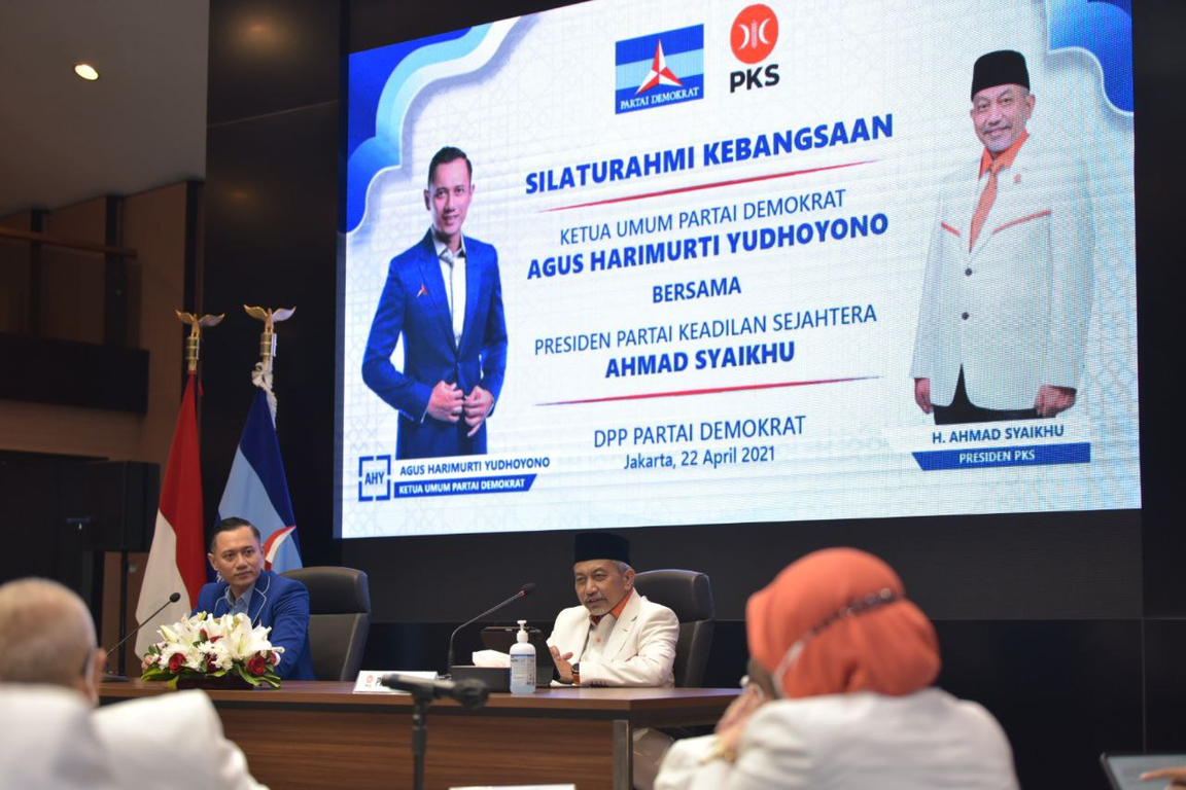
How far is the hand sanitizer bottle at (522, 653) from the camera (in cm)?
359.8
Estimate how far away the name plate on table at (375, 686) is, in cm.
376.6
